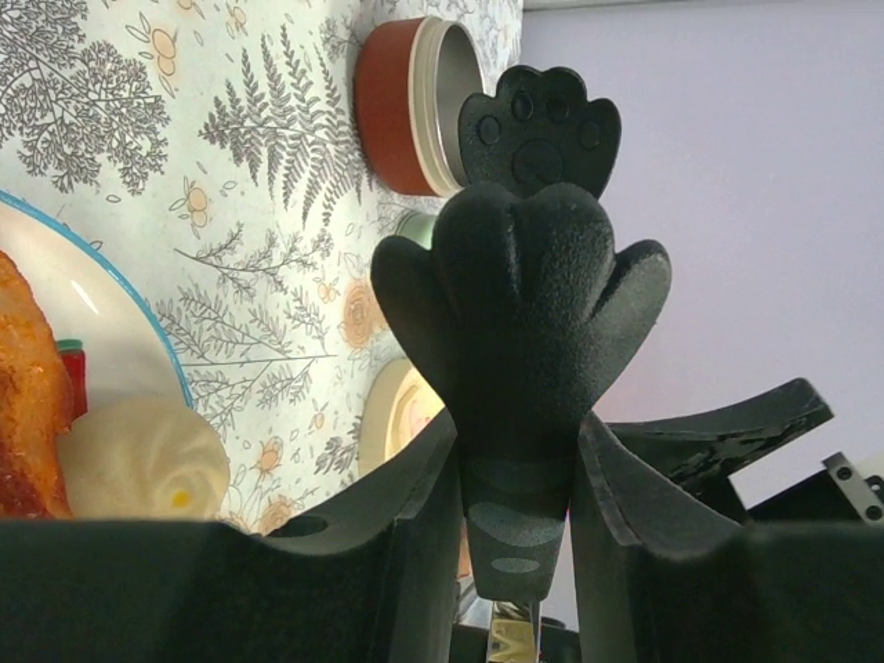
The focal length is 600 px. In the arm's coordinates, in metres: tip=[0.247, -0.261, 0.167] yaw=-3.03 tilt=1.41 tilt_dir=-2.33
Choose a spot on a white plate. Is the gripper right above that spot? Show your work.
White plate: at (95, 310)
Going straight down, the gripper lands at: (86, 383)
Gap right in the image ≈ 0.017 m
Gap up in the image ≈ 0.019 m
Image right, in the arm's axes = (cos(yaw), sin(yaw)) = (cos(-3.03), sin(-3.03)) = (-0.994, -0.111)
Image up, in the arm's axes = (-sin(yaw), cos(yaw)) = (0.111, -0.994)
Move = gap right * image right + gap up * image up = 0.017 * (-0.994, -0.111) + 0.019 * (0.111, -0.994) = (-0.015, -0.021) m
New position = tip + move = (0.247, -0.261) + (-0.015, -0.021) = (0.232, -0.282) m
Length of the move = sqrt((-0.015)^2 + (-0.021)^2) = 0.026 m
Lined up (within 0.02 m)? 0.026 >= 0.02, so no
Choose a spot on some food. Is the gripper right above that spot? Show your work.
Food: at (2, 369)
Going straight down, the gripper lands at: (86, 383)
Gap right in the image ≈ -0.022 m
Gap up in the image ≈ 0.010 m
Image right, in the arm's axes = (cos(yaw), sin(yaw)) = (cos(-3.03), sin(-3.03)) = (-0.994, -0.111)
Image up, in the arm's axes = (-sin(yaw), cos(yaw)) = (0.111, -0.994)
Move = gap right * image right + gap up * image up = -0.022 * (-0.994, -0.111) + 0.010 * (0.111, -0.994) = (0.023, -0.007) m
New position = tip + move = (0.247, -0.261) + (0.023, -0.007) = (0.270, -0.268) m
Length of the move = sqrt(0.023^2 + (-0.007)^2) = 0.024 m
Lined up (within 0.02 m)? 0.024 >= 0.02, so no
